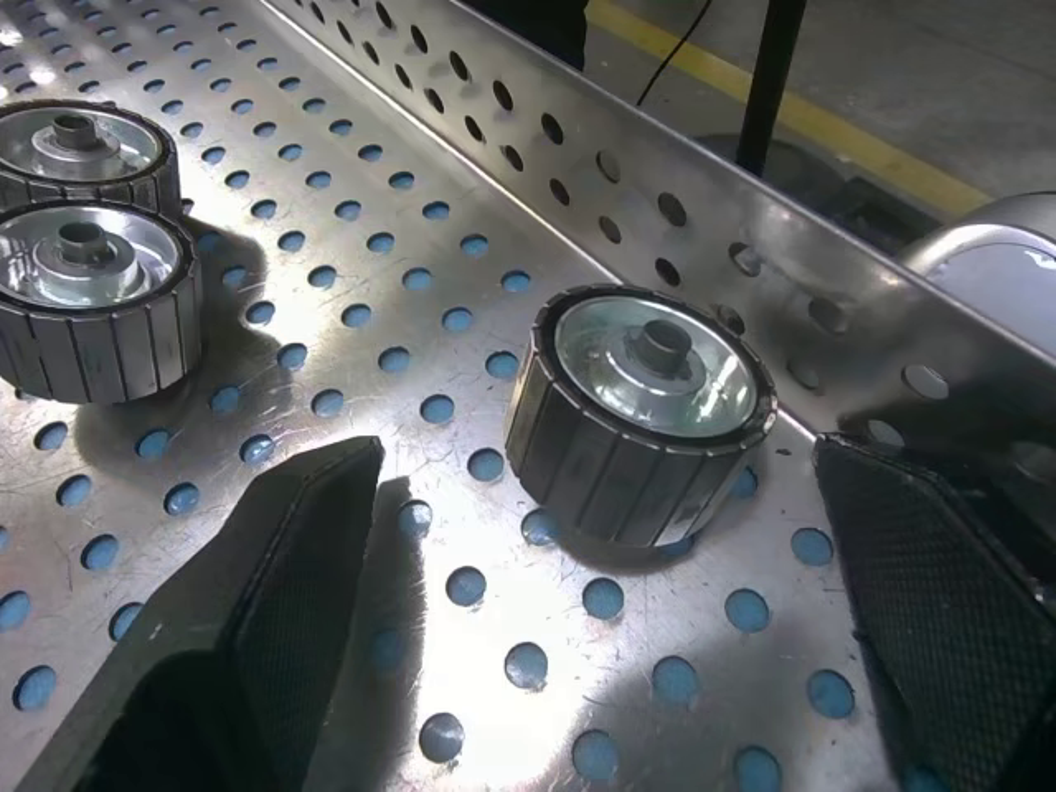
The metal roller at pixel 644,405 is approximately 36 millimeters in width.
The metal roller at pixel 644,405 lies at roughly 95 millimeters from the camera.
